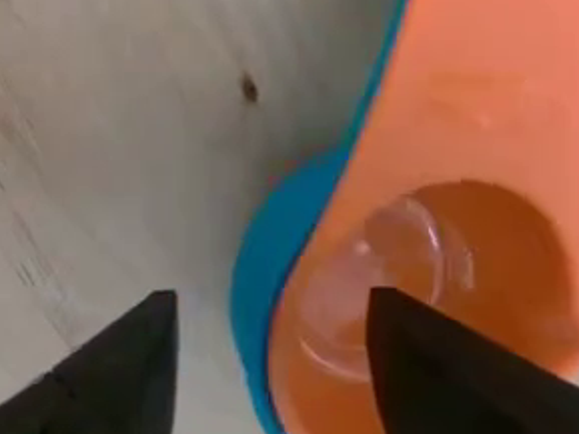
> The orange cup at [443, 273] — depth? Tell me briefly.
Around 14.2 cm.
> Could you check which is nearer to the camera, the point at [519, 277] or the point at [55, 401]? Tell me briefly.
The point at [55, 401], I think.
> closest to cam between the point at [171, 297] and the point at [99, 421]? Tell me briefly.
The point at [99, 421], it seems.
